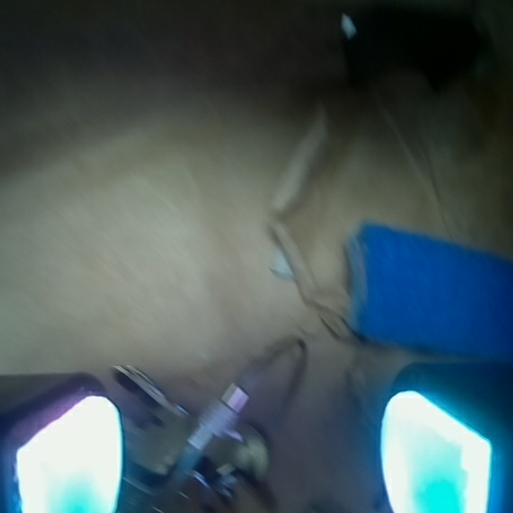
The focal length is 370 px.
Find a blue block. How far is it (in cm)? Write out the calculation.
Position in the image: (457, 297)
Opposite edges: (456, 354), (475, 251)
Size in the image = √((475 − 456)² + (354 − 251)²) = 105 px
True size ≈ 2.6 cm
Distance from the camera = focal length × true size ÷ size in the image = 370 × 2.6 ÷ 105 = 9.2 cm
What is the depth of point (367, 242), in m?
0.09
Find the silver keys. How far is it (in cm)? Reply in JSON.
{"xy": [196, 453], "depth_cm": 9.8}
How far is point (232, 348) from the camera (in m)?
0.10
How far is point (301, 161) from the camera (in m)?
0.11
